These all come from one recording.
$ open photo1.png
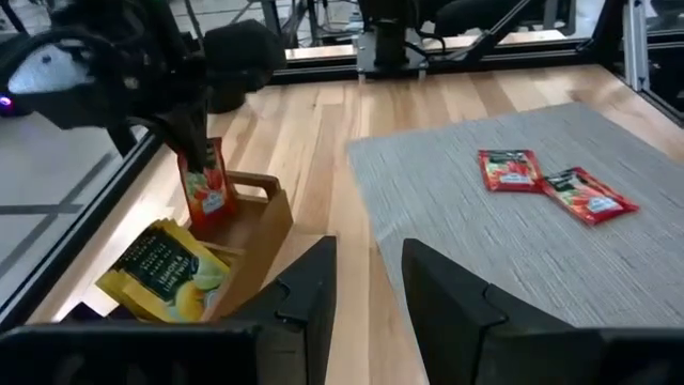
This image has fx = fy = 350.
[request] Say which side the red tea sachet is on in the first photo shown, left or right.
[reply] right
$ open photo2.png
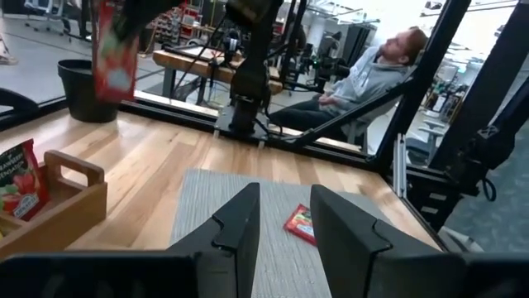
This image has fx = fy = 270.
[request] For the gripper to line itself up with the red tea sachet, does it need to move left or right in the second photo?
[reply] left
